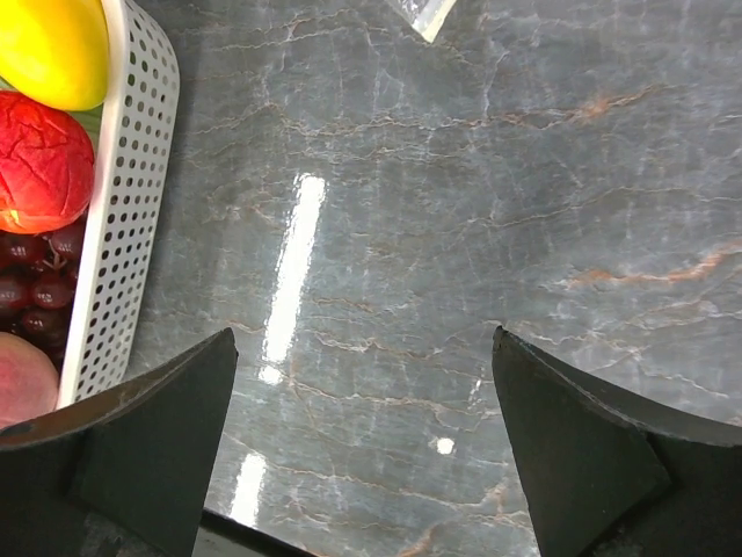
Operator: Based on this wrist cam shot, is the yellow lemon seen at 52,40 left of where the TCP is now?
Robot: yep
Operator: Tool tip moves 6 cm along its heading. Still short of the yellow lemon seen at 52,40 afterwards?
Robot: yep
